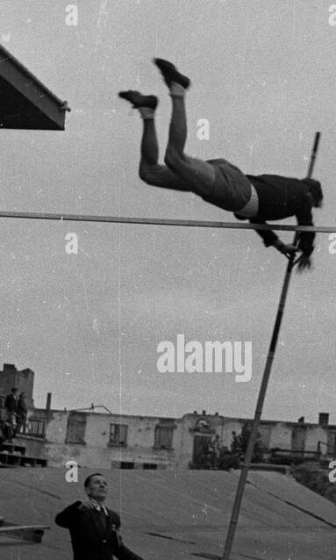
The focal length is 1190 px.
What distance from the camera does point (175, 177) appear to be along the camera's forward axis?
24.3ft

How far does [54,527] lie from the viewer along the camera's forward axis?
826 inches

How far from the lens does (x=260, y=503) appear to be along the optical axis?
120 ft

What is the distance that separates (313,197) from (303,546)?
24825mm

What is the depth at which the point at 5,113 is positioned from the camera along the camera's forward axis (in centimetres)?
3193

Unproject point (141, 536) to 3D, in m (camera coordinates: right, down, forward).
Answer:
(-0.55, 5.23, 23.95)

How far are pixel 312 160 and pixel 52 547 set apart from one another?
40.2ft

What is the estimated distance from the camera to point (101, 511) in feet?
29.8

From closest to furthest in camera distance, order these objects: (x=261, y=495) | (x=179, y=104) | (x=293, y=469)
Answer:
1. (x=179, y=104)
2. (x=261, y=495)
3. (x=293, y=469)

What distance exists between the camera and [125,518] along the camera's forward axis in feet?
84.7

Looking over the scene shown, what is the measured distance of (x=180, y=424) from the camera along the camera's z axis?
175 feet

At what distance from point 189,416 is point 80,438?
205 inches

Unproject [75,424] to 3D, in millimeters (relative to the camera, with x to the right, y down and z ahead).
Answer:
(-3997, 6242, 51279)

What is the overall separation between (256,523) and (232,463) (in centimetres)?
1261

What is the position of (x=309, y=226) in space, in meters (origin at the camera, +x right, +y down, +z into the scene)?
(0.97, -0.37, 8.21)

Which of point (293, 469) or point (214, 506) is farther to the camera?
point (293, 469)

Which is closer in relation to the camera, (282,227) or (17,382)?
(282,227)

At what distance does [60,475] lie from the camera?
2693cm

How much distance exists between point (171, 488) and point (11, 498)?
36.9ft

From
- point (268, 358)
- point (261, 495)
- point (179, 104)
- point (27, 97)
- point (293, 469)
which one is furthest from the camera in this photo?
point (293, 469)

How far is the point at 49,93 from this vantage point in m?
31.9

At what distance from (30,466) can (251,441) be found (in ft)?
69.9

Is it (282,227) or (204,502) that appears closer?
(282,227)
